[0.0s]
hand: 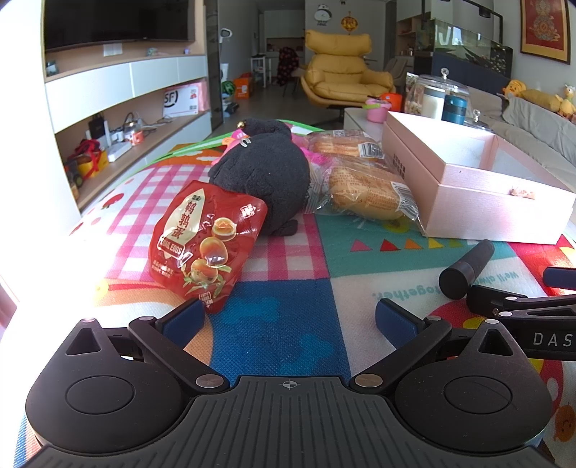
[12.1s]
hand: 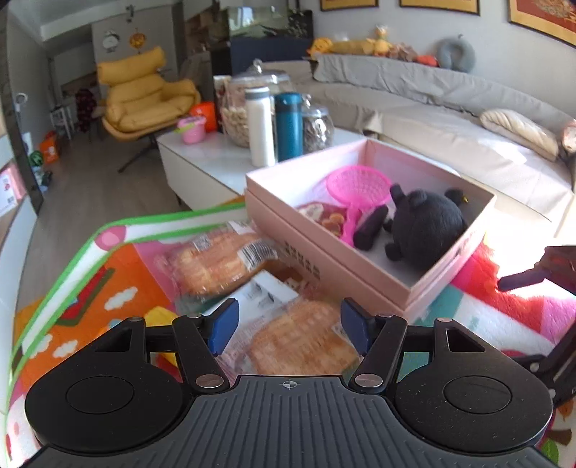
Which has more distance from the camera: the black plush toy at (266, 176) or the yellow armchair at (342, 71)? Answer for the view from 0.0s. The yellow armchair
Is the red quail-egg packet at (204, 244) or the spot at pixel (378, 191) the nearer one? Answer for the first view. The red quail-egg packet at (204, 244)
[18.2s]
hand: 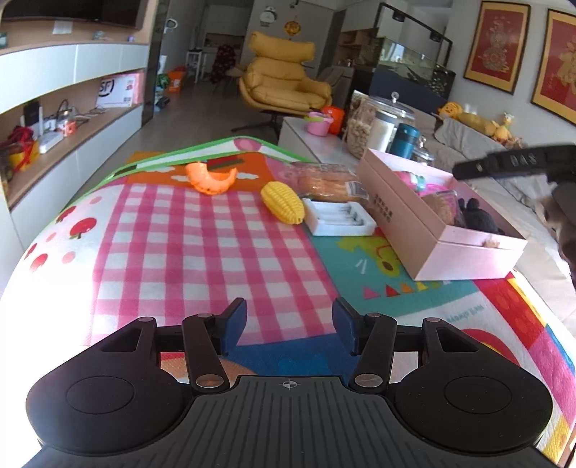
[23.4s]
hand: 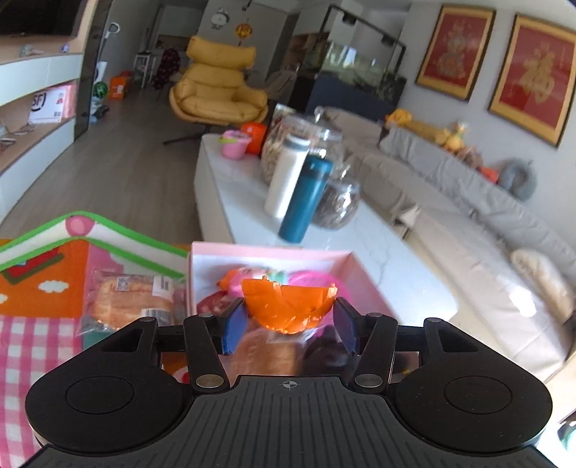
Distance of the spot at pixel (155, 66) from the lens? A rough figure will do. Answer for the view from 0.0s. 46 in
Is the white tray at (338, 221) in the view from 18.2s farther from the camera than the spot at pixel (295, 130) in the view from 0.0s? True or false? False
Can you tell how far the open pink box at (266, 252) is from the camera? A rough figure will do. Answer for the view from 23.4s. 11 in
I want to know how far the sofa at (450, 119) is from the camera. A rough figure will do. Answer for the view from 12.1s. 44 in
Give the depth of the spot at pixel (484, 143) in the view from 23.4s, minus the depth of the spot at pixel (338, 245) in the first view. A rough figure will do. 55 in
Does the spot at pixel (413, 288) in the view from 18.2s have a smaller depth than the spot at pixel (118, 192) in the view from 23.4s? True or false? True
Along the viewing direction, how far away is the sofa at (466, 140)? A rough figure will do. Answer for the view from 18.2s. 73 in
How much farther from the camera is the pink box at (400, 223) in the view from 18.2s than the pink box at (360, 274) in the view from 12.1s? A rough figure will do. 4 in
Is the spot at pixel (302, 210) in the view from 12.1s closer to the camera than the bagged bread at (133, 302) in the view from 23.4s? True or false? False
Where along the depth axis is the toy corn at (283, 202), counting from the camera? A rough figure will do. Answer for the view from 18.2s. 10 in
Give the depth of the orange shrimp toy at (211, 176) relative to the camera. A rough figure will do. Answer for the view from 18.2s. 11 in
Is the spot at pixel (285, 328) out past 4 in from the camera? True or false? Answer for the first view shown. True
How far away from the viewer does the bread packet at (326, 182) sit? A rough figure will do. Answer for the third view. 12 in
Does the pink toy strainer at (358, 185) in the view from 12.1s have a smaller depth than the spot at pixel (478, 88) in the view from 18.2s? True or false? True
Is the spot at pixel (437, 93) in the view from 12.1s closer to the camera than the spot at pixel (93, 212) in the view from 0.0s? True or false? False
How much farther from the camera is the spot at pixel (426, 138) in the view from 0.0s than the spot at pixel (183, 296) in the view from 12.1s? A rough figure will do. 5 in
